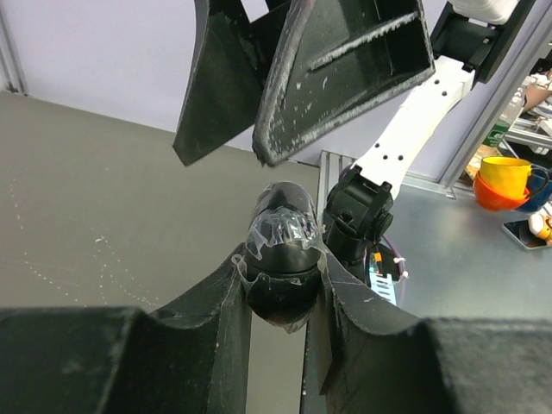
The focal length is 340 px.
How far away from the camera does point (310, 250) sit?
0.322 feet

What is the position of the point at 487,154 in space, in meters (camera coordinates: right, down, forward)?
(0.530, -0.135, 0.854)

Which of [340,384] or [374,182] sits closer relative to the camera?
[340,384]

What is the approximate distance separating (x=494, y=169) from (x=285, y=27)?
0.715m

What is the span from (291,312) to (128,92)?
79.2cm

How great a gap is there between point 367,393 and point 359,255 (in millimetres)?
461

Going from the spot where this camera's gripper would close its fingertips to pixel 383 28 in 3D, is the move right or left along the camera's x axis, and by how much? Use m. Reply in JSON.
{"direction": "right", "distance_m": 0.037}

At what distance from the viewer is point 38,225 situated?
478mm

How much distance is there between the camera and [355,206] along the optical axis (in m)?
0.443

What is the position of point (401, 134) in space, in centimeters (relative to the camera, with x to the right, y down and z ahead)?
(16.0, -9.6, 44.5)

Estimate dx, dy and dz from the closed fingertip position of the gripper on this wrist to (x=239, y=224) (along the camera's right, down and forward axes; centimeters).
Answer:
(-6.9, 0.9, 41.1)

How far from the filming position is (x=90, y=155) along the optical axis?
0.618 metres

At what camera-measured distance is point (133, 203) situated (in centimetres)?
54.6

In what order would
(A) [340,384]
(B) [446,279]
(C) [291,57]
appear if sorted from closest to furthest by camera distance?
(A) [340,384]
(C) [291,57]
(B) [446,279]

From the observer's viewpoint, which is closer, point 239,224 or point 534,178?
point 239,224

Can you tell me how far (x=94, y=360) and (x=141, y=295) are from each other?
439 millimetres

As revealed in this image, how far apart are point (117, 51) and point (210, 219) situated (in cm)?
43.8

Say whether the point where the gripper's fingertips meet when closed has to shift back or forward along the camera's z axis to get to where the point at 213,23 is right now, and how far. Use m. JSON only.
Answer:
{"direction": "forward", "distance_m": 0.023}

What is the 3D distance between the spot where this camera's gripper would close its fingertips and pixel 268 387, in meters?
0.291

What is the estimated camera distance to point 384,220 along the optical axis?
17.43 inches

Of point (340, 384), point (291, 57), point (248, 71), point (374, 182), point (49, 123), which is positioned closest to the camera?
point (340, 384)

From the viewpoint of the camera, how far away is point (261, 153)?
0.111 metres

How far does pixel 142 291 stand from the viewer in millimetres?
434

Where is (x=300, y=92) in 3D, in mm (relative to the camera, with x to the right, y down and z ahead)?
(7, -39, 115)

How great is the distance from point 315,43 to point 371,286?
45.4 centimetres

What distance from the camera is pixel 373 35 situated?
12.3cm
